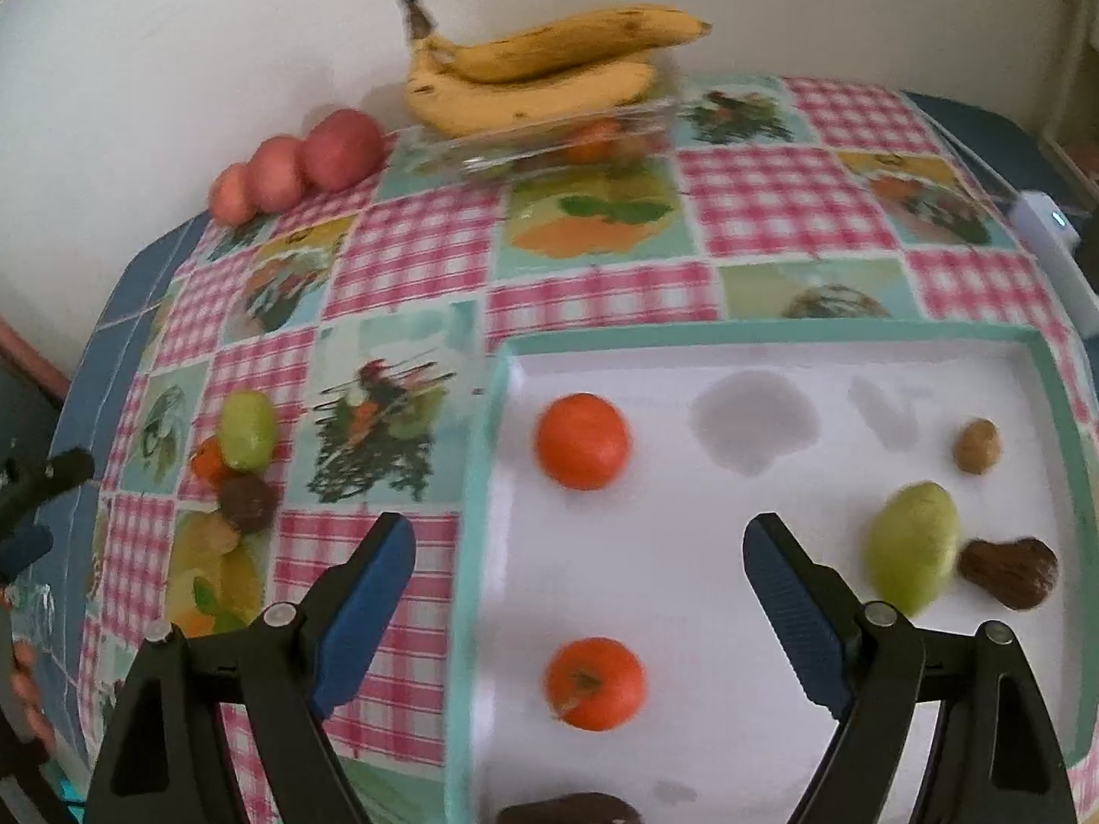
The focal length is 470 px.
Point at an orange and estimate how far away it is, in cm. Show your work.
Location: (580, 431)
Endpoints: (544, 413), (620, 470)
Size in pixels = sqrt((620 - 544)^2 + (470 - 413)^2) = 95 px
Physical size ≈ 3.7 cm
Distance from the camera = focal length * physical size / size in pixels = 470 * 3.7 / 95 = 18.3 cm
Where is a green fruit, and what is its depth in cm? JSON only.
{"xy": [245, 421], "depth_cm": 21.5}
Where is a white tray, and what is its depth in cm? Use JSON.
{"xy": [639, 562], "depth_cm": 17.8}
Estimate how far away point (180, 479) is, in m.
0.25
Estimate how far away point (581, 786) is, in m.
0.14
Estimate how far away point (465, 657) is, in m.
0.15
